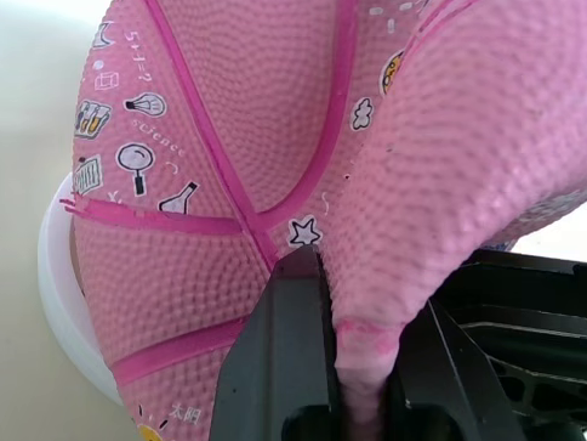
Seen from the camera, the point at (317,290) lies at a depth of 69 millimeters.
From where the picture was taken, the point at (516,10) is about 61 millimeters away.
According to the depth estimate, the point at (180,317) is 97 millimeters from the camera.
